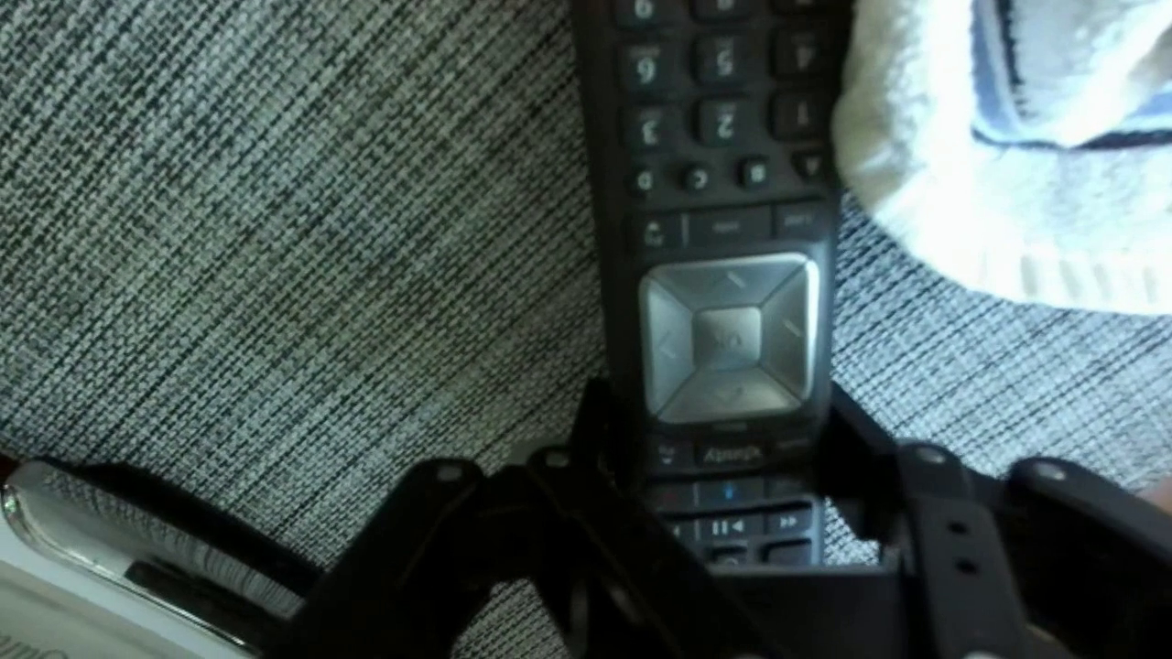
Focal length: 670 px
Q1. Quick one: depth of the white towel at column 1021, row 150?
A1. Around 13.3 cm.

